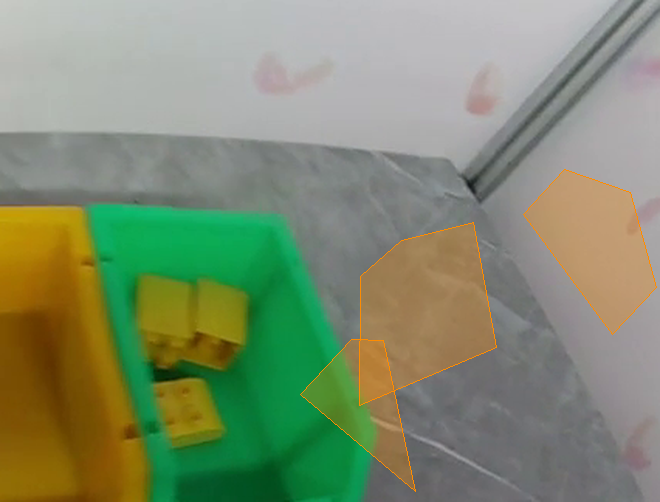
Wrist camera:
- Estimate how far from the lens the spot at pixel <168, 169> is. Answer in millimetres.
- approximately 478 millimeters
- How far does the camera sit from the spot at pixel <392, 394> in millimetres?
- approximately 448 millimeters
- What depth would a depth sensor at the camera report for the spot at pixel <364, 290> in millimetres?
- approximately 502 millimeters
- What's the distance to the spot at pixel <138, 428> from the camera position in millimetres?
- approximately 253 millimeters
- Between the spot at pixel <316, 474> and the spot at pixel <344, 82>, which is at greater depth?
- the spot at pixel <344, 82>
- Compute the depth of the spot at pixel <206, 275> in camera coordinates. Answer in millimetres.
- approximately 384 millimeters
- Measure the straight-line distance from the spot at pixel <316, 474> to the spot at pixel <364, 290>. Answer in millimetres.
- approximately 191 millimeters
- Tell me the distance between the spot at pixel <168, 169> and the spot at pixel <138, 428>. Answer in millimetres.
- approximately 266 millimeters
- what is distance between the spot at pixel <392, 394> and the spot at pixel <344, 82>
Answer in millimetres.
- approximately 264 millimeters
